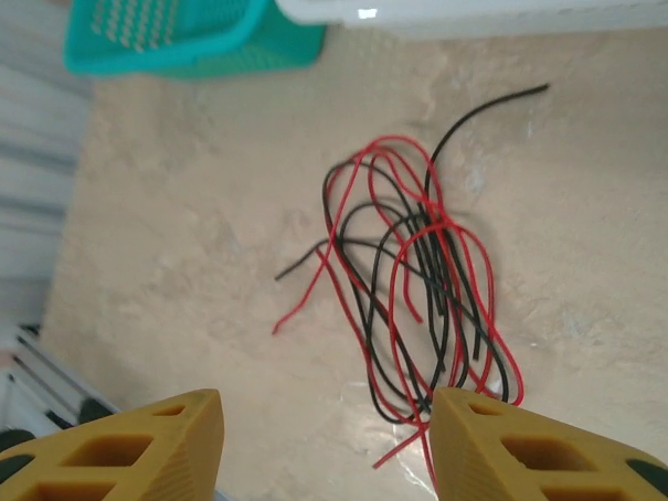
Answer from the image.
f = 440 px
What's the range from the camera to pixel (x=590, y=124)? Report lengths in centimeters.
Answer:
25.6
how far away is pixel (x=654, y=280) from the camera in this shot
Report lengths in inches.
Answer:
9.2
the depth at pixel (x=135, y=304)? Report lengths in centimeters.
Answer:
48.0
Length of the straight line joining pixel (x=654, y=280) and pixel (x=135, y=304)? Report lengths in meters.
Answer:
0.466
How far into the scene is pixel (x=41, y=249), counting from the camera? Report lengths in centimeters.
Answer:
63.3
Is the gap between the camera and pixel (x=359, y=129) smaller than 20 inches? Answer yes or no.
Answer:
Yes.
